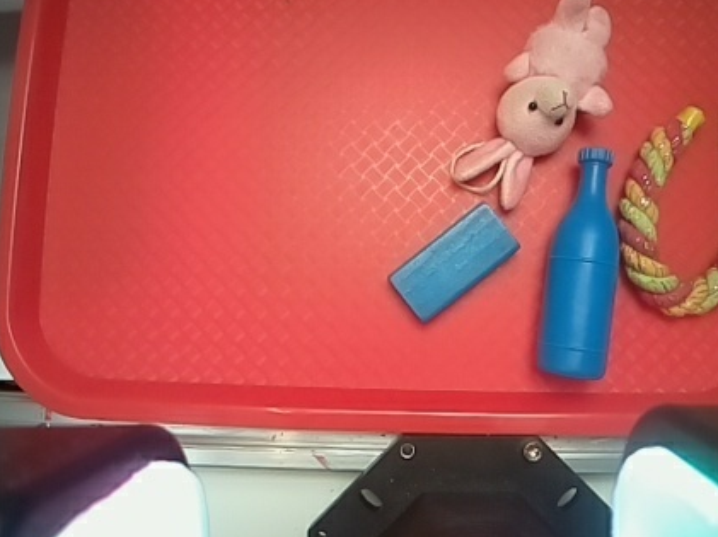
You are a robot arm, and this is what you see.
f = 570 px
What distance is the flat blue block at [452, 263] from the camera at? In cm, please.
Roughly 27.8 cm from the viewpoint.
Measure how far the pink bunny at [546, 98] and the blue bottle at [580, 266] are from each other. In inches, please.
It comes to 3.3 in.
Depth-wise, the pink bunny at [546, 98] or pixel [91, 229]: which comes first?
The pink bunny at [546, 98] is nearer.
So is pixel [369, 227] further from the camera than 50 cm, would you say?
no
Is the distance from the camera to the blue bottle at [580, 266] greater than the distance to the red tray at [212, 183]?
no
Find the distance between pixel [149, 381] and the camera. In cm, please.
30.1 cm, roughly.
